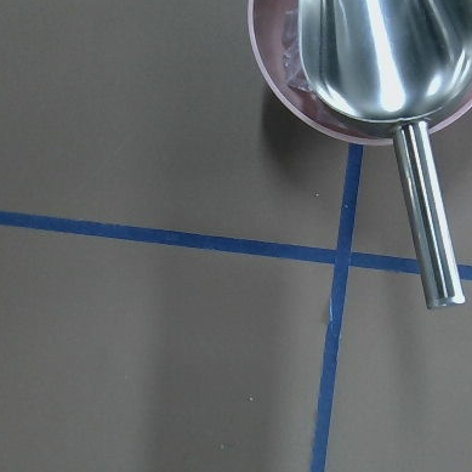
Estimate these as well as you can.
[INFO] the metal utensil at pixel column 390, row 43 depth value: 0.300 m
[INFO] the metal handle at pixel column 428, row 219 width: 0.017 m
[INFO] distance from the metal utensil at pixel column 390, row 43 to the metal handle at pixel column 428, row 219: 0.101 m
